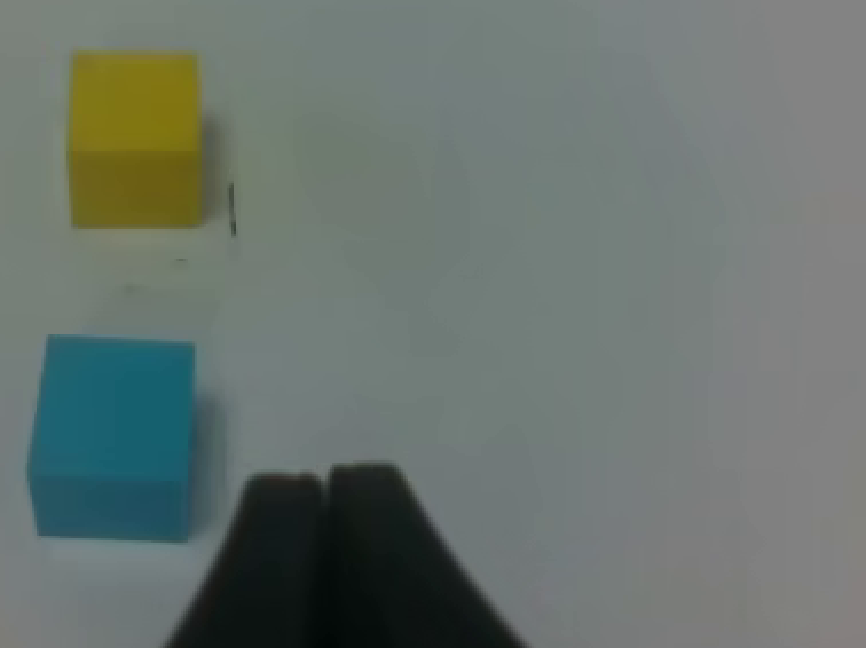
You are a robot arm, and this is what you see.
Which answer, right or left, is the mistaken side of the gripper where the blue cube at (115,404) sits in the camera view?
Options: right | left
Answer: right
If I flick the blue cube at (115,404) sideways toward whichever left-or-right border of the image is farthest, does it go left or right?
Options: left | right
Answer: right
